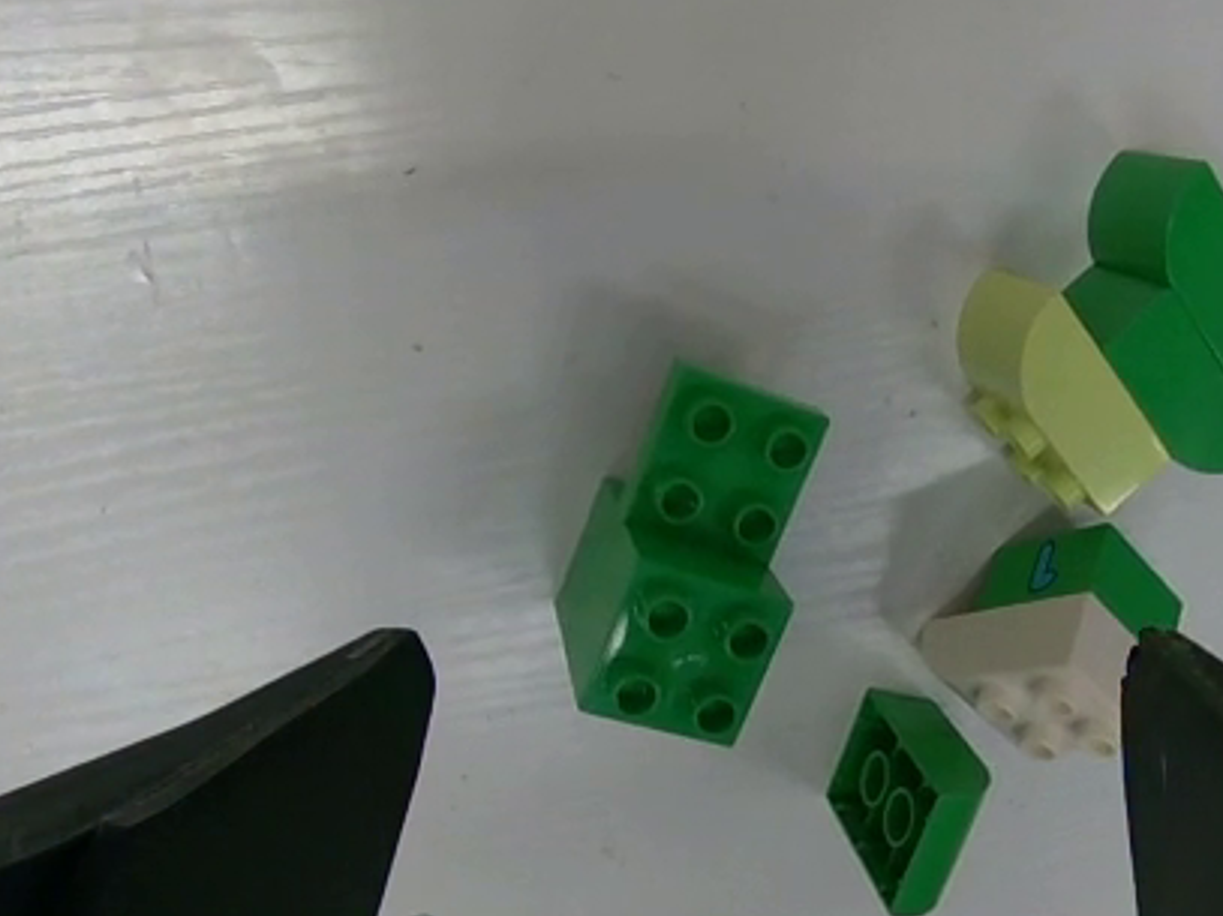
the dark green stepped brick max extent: 6.6 cm.
